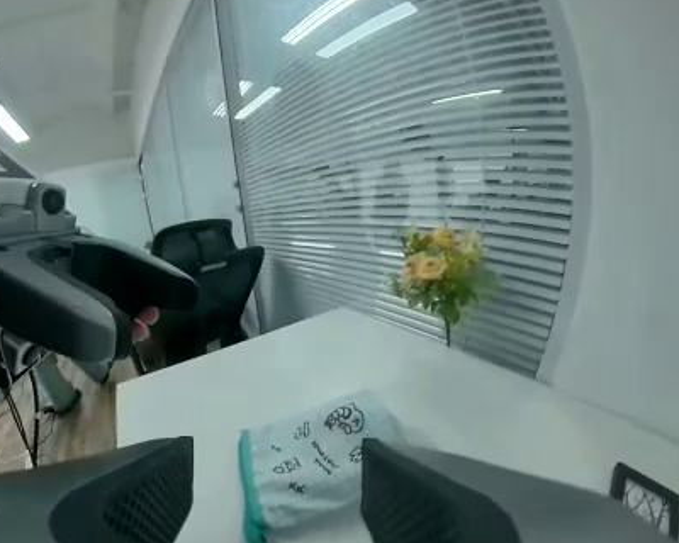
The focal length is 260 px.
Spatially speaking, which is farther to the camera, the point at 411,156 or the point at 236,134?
the point at 236,134

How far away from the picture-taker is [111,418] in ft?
3.503

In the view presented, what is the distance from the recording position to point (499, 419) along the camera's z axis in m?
0.322

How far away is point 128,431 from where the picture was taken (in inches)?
9.91

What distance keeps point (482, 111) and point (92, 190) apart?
5.385m

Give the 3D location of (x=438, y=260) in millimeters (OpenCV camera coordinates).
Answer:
(153, -19, 405)

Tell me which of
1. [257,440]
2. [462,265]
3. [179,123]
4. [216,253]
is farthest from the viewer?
[179,123]

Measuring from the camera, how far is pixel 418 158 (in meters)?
0.535

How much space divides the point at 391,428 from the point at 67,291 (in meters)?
0.279

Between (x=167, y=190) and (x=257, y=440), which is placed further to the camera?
(x=167, y=190)

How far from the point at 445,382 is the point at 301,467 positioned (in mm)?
291

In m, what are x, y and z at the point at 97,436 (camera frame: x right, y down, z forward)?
(-1.416, 0.972, 0.900)

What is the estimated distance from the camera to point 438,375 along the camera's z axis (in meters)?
0.434

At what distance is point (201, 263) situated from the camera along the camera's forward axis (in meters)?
0.746

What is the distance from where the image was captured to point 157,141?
2.263 meters

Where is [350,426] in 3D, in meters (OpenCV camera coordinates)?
(0.018, 0.166, 0.252)

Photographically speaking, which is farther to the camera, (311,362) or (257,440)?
(311,362)

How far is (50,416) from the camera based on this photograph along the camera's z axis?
91.2 centimetres

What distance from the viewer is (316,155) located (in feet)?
2.401

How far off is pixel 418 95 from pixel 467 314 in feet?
1.470

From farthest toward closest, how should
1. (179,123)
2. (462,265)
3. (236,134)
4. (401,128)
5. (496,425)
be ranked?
1. (179,123)
2. (236,134)
3. (401,128)
4. (462,265)
5. (496,425)

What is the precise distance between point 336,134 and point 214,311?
74.2cm

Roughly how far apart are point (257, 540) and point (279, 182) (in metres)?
0.940
